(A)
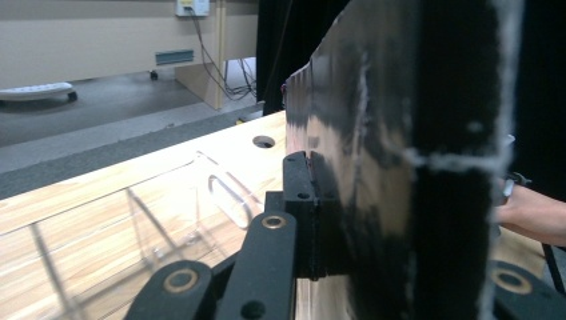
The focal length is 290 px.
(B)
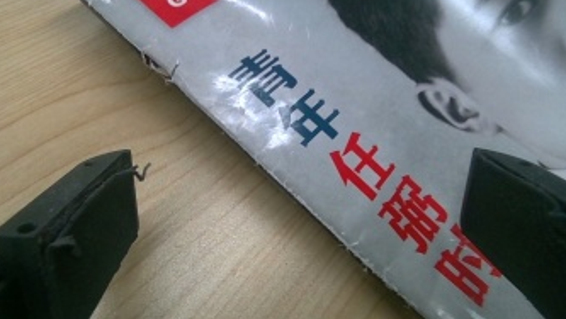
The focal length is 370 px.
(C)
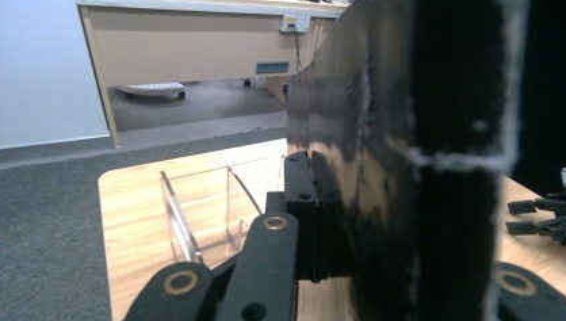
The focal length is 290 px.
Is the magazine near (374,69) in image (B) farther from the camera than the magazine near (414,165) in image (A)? yes
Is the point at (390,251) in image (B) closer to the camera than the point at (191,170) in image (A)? yes
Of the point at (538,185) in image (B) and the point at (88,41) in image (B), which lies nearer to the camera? the point at (538,185) in image (B)
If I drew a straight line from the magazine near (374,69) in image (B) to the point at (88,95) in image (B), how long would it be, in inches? 4.2 inches
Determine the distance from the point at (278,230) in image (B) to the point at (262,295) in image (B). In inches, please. 0.8 inches
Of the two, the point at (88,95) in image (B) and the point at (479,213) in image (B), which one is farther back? the point at (88,95) in image (B)
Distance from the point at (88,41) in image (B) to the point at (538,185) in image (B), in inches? 5.9 inches
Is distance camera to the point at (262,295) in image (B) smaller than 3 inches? no
